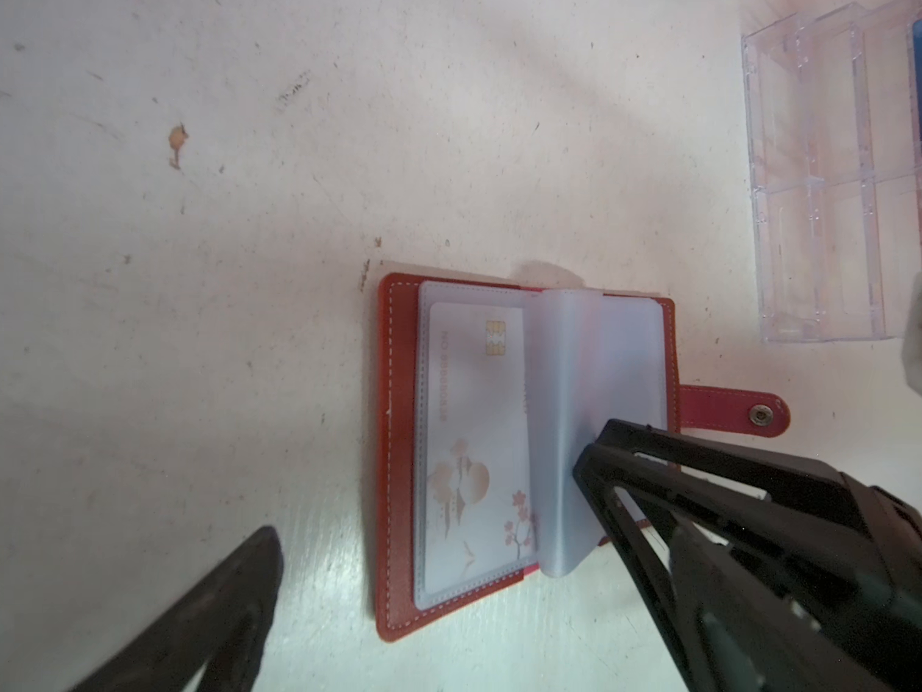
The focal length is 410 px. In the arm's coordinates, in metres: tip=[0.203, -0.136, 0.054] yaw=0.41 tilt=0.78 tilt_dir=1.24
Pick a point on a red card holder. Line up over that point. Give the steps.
Red card holder: pixel (710, 408)
Where the gripper would land: (403, 506)
Gap right in the picture ~ 0.164 m
Gap up in the picture ~ 0.017 m
Picture right, in the arm's axes = (cos(yaw), sin(yaw)) = (cos(0.41), sin(0.41)) = (0.917, 0.399)
Picture up, in the arm's axes = (-sin(yaw), cos(yaw)) = (-0.399, 0.917)
Move = gap right * picture right + gap up * picture up = 0.164 * (0.917, 0.399) + 0.017 * (-0.399, 0.917) = (0.144, 0.081) m
New position = tip + move = (0.203, -0.136) + (0.144, 0.081) = (0.347, -0.055) m
Distance to move = sqrt(0.144**2 + 0.081**2) = 0.165 m
Lined up before moving (within 0.02 m)? 0.165 >= 0.02, so no
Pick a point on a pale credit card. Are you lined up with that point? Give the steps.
Pale credit card: pixel (478, 522)
Where the gripper would land: (403, 506)
Gap right in the picture ~ 0.027 m
Gap up in the picture ~ -0.010 m
Picture right, in the arm's axes = (cos(yaw), sin(yaw)) = (cos(0.41), sin(0.41)) = (0.917, 0.399)
Picture up, in the arm's axes = (-sin(yaw), cos(yaw)) = (-0.399, 0.917)
Move = gap right * picture right + gap up * picture up = 0.027 * (0.917, 0.399) + (-0.010) * (-0.399, 0.917) = (0.029, 0.002) m
New position = tip + move = (0.203, -0.136) + (0.029, 0.002) = (0.232, -0.134) m
Distance to move = sqrt(0.029**2 + 0.002**2) = 0.029 m
Lined up (within 0.02 m)? 0.029 >= 0.02, so no
